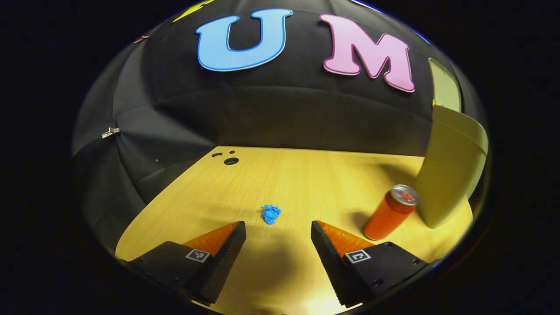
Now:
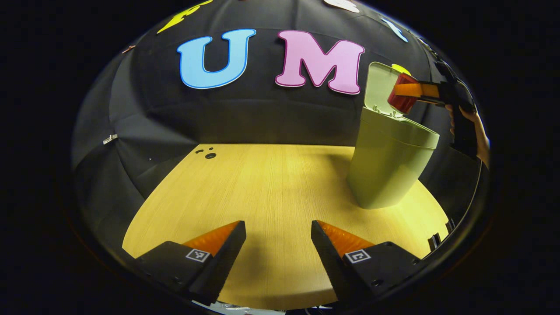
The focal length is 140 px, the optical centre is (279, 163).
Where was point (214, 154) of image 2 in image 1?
[236, 159]
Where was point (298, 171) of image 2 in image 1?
[354, 186]
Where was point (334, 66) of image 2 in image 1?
[387, 58]
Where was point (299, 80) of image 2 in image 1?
[353, 67]
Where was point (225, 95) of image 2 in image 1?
[255, 80]
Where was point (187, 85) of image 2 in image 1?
[206, 68]
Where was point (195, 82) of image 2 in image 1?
[217, 63]
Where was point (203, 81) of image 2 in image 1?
[226, 62]
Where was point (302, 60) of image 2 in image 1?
[353, 46]
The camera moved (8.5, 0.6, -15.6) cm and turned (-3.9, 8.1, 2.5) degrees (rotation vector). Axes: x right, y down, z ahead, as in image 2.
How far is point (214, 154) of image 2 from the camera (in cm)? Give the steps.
Same point in image 1: (236, 159)
Lens distortion: small
Corrected for the turn = (236, 159) rotated by (3.9, -8.1, -2.5) degrees = (213, 151)
Parallax in y = 151 − 154 = -3 px, too small to triangulate
Depth by eye ≈ 61.6 cm
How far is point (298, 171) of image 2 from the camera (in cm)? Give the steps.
Same point in image 1: (354, 186)
Lens distortion: too large to triangulate
Depth by eye ≈ 52.6 cm
